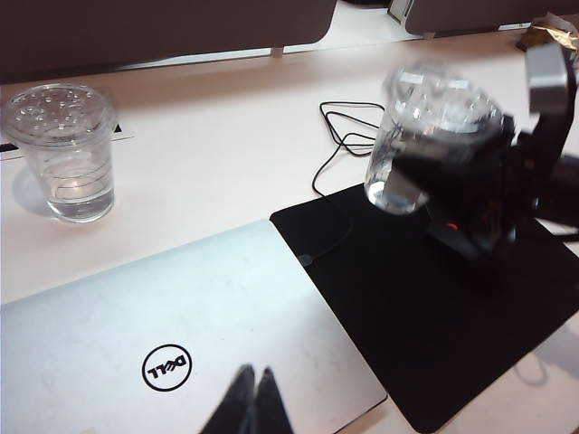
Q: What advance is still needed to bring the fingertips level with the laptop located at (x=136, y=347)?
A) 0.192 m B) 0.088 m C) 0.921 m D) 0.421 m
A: A) 0.192 m
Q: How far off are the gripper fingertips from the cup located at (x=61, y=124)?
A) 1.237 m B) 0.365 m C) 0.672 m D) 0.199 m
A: B) 0.365 m
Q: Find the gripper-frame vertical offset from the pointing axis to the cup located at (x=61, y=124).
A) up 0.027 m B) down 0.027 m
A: B) down 0.027 m
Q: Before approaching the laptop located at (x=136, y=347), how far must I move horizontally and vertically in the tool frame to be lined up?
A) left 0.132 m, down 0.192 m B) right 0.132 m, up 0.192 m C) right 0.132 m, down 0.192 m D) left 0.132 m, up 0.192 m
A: A) left 0.132 m, down 0.192 m
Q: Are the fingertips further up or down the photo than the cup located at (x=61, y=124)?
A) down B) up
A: A) down
